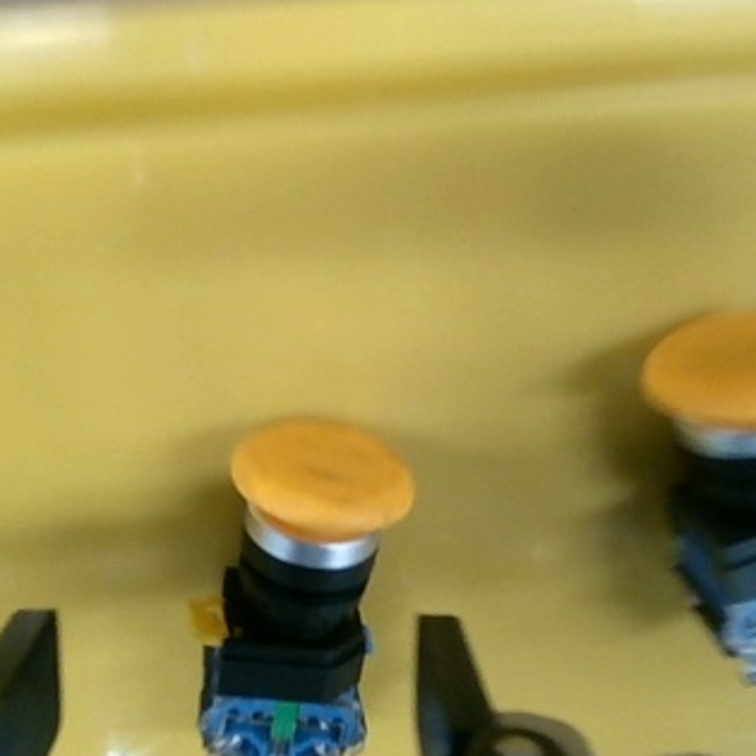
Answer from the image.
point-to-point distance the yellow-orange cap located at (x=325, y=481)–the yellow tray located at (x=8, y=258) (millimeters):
80
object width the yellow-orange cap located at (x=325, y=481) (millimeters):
37
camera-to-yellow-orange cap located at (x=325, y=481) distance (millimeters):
191
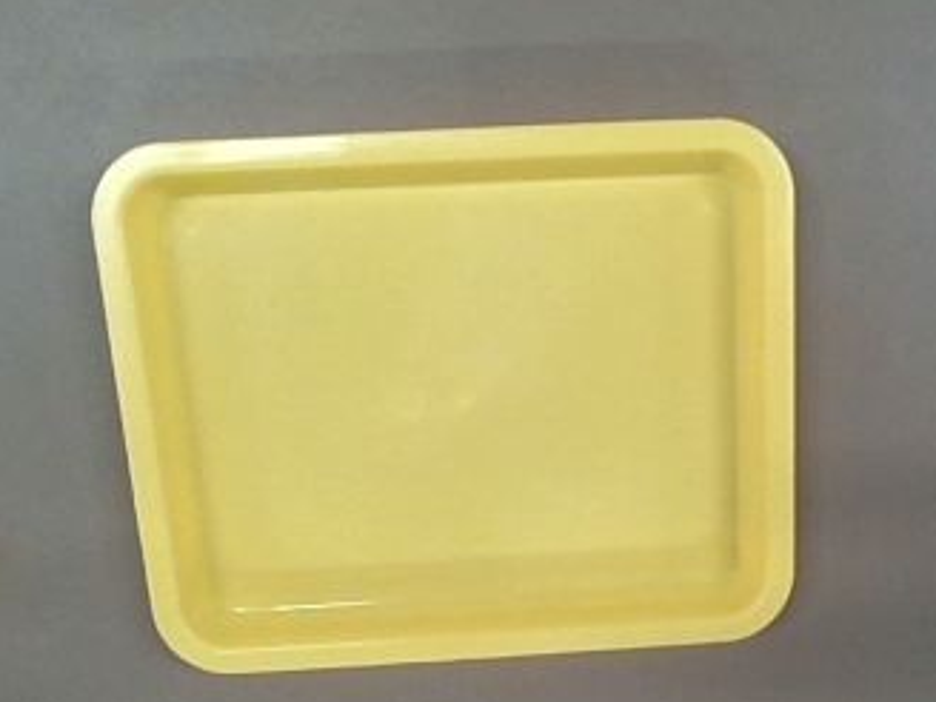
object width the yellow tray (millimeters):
333
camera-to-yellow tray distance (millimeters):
568
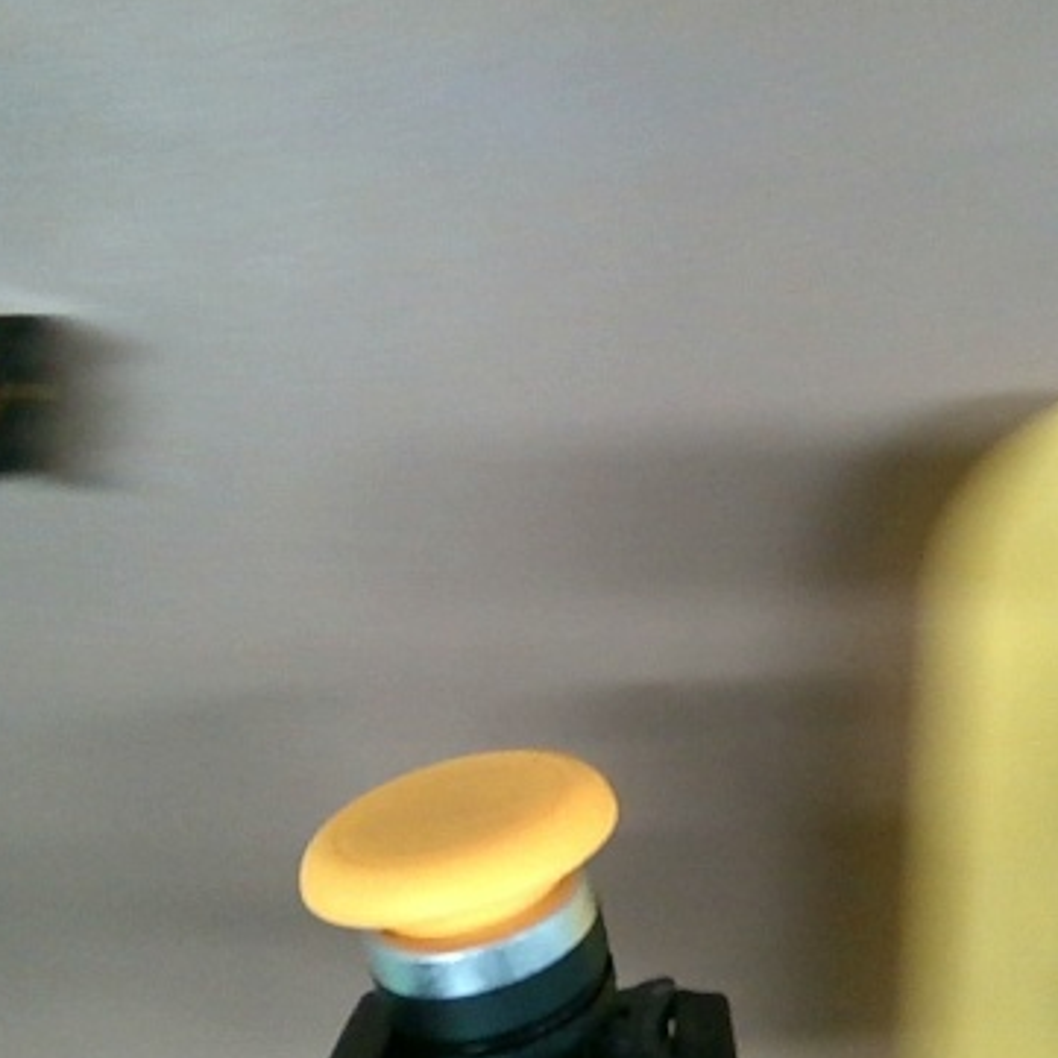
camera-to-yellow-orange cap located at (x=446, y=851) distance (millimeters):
138
